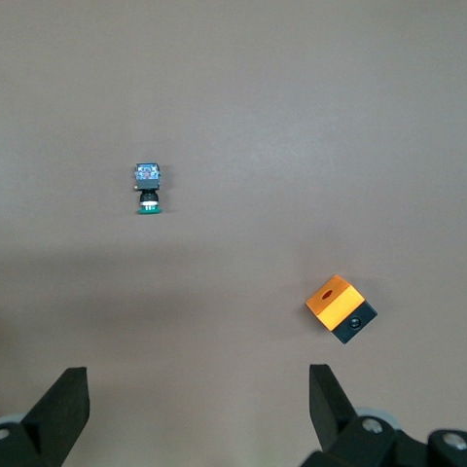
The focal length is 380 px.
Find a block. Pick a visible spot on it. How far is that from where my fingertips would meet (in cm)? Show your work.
Where the fingertips would meet: pixel (199, 372), depth ~ 16.4 cm
Block: pixel (337, 304), depth ~ 57.4 cm
Ahead = object depth - fingertip depth = 57.4 - 16.4 = 41.0 cm
Right of the fingertips ~ 18.3 cm
Down from the fingertips ~ 4.6 cm
Straight-line distance = sqrt(ahead**2 + right**2 + down**2) = sqrt(41.0**2 + 18.3**2 + 4.6**2) = 45.1 cm
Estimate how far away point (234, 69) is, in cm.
59.8
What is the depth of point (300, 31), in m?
0.593
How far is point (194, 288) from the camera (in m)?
0.641
